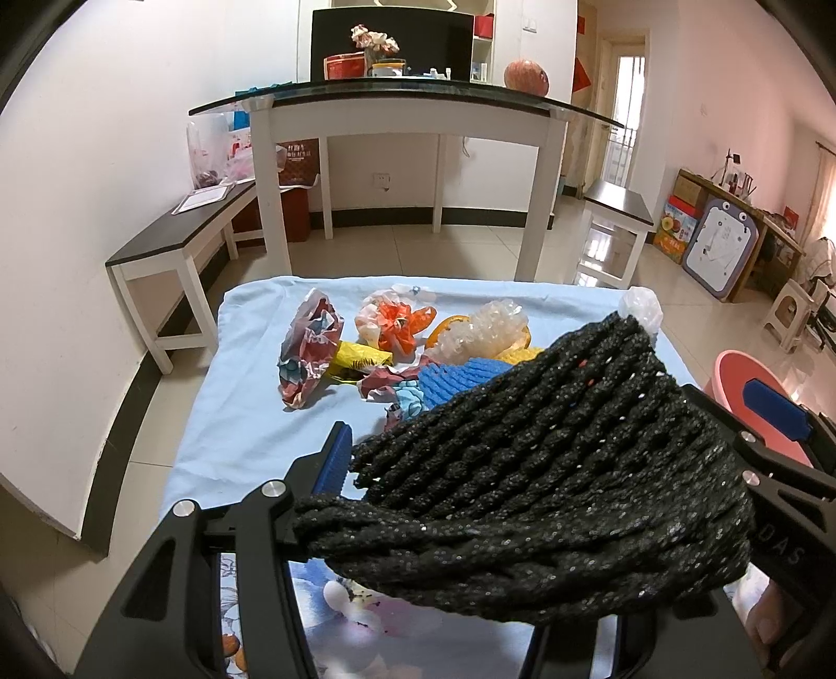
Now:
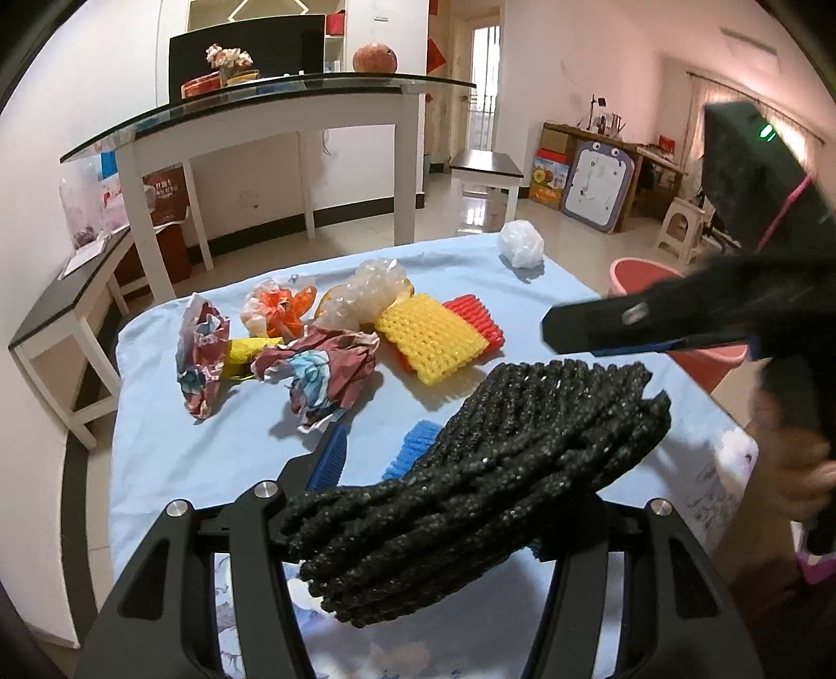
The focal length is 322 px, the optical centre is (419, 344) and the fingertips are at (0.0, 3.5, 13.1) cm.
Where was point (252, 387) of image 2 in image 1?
[349, 392]
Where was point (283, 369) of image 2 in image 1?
[388, 395]
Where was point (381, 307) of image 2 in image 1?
[496, 351]
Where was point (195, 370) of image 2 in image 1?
[299, 362]
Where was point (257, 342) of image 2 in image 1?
[367, 351]
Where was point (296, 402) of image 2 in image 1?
[391, 426]
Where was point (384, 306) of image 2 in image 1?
[500, 350]
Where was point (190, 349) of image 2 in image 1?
[298, 342]
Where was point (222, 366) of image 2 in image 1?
[326, 367]
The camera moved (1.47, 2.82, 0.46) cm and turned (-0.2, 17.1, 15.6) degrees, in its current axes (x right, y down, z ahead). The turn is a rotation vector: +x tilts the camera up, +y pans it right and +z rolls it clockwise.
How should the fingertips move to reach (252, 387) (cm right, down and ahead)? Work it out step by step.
In image 1: (349, 392)
Lens distortion: too large to triangulate
Depth by eye ≈ 22.6 cm
Right of the camera ≈ -13.1 cm
Down from the camera ≈ 3.4 cm
Offset = (right, down, depth) - fingertips = (-13.1, 3.4, 22.6) - (0.0, 3.5, 13.1) = (-13.1, -0.1, 9.5) cm
Would closing now pinch that exact spot? no
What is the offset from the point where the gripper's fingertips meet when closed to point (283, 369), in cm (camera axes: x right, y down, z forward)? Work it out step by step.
In image 1: (388, 395)
Lens distortion: small
Corrected for the turn = (388, 395) rotated by (0.2, -17.1, -15.6) degrees = (303, 418)
Parallax in y = 418 - 369 = 49 px
Pixels from centre = 418 - 344 = 74 px
Depth = (focal length × move down - pixels from centre × move ahead) / parallax = (322 × 2.82 - 74 × 0.46) / 49 = (908.04 - 34.04) / 49 = 874 / 49 = 17.8 cm
Right of the camera ≈ -8.0 cm
Down from the camera ≈ 1.5 cm
Offset = (right, down, depth) - fingertips = (-8.0, 1.5, 17.8) - (0.0, 3.5, 13.1) = (-8.0, -2.0, 4.7) cm
Would closing now pinch that exact spot? no
